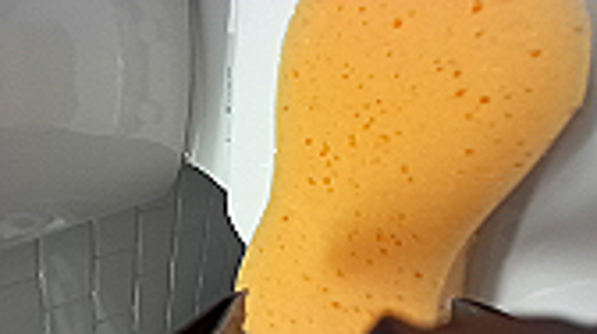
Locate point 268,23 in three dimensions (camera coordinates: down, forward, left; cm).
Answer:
(-13.1, 27.6, 1.9)

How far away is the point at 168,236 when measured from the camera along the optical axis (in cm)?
66.7

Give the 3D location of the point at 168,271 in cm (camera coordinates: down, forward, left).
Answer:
(23.1, 70.2, 27.5)

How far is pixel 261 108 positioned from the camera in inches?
11.69

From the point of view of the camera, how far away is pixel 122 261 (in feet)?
1.994

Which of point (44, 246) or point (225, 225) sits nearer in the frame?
point (44, 246)

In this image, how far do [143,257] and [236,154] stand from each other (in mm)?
461

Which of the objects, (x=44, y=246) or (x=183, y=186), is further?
(x=183, y=186)

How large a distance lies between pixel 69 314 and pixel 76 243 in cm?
14.7

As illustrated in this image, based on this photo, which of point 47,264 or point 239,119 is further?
point 47,264

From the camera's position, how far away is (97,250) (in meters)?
0.563

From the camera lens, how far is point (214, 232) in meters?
0.764

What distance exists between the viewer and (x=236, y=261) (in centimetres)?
86.5

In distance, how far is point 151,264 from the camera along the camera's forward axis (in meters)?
0.660

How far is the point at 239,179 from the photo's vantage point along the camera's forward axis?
0.314 m

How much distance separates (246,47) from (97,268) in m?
0.524

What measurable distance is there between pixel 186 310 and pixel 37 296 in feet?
1.153
